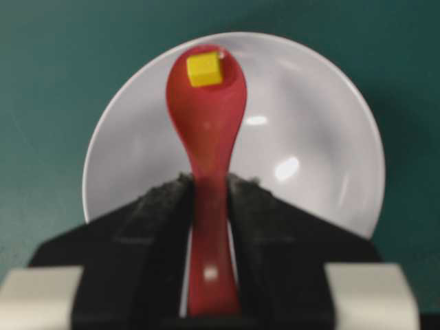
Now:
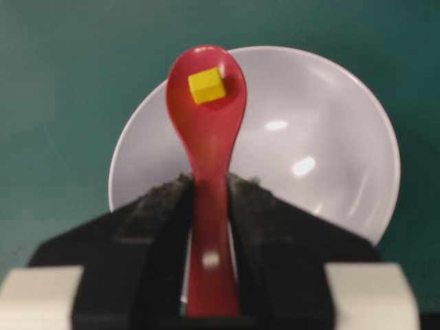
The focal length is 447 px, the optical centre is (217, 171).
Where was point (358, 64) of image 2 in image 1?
[340, 42]
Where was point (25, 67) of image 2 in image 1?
out of view
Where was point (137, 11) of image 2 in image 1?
out of view
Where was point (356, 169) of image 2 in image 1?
[339, 169]
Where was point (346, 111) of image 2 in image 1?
[327, 108]
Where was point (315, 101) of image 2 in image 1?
[294, 95]
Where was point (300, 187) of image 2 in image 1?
[283, 185]
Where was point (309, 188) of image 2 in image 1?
[292, 186]
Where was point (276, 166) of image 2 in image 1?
[258, 164]
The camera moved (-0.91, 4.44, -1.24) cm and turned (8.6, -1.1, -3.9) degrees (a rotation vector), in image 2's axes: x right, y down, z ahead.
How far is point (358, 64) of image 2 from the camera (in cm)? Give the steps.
Same point in image 1: (340, 42)
Lens distortion: small
Corrected for the turn = (340, 42) rotated by (-8.6, 1.1, 3.9) degrees = (352, 120)
Disparity in y = 120 - 64 = 56 px
Pixels from centre = 120 - 171 = -51 px
Depth = (focal length * move down - pixels from centre * move ahead) / disparity = (447 * 4.44 - (-51) * (-1.24)) / 56 = (1984.68 - 63.24) / 56 = 1921.44 / 56 = 34.3 cm
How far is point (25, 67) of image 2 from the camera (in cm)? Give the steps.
Same point in image 1: out of view, so can't triangulate
Estimated depth ~ 42.7 cm
